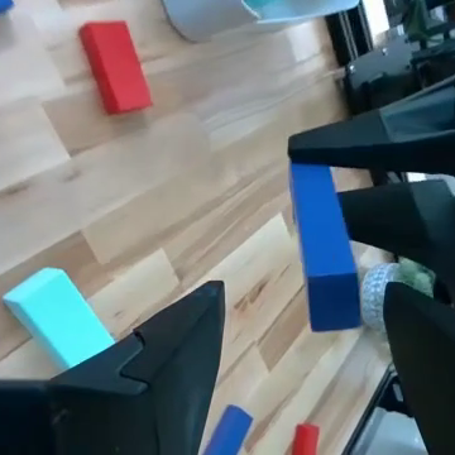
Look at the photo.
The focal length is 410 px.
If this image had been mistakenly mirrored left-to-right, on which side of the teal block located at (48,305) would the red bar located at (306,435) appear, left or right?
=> left
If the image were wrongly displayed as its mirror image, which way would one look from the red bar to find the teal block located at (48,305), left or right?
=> right
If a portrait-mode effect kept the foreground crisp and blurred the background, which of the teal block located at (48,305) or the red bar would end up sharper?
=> the teal block
